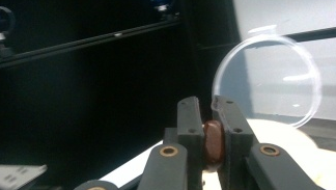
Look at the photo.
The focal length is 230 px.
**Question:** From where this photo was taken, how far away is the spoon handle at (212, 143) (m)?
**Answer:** roughly 0.085 metres

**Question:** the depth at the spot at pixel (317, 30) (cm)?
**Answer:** roughly 100.7 centimetres

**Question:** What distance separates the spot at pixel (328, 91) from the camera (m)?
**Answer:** roughly 1.566 metres

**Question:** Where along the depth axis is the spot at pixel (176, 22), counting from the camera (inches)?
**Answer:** roughly 60.5 inches

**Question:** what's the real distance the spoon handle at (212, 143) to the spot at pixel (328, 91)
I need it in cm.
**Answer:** roughly 188.4 centimetres

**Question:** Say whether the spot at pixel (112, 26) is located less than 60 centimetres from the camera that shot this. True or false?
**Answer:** false

